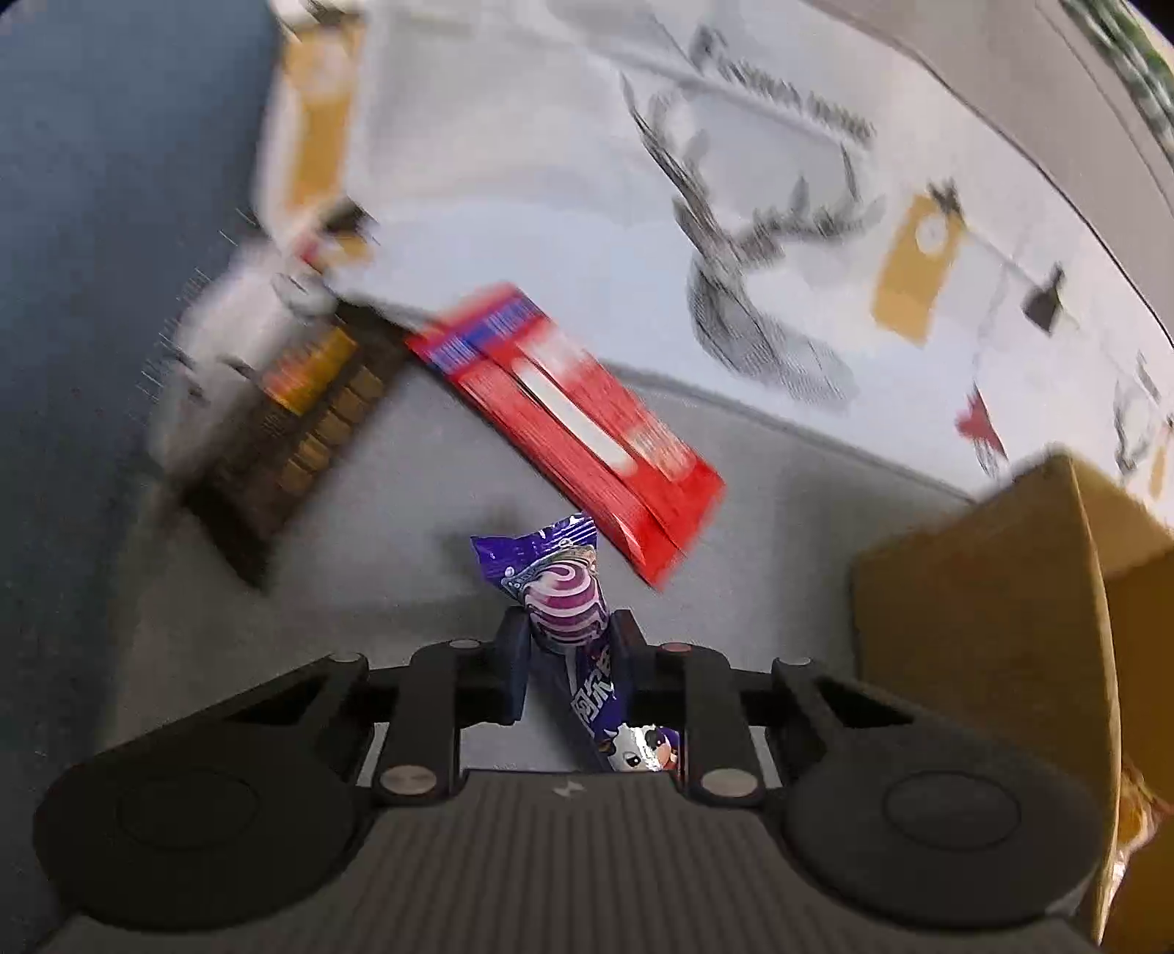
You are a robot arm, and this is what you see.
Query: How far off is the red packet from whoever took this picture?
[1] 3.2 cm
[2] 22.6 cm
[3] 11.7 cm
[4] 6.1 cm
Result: [2]
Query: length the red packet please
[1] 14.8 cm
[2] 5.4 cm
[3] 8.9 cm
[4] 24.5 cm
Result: [1]
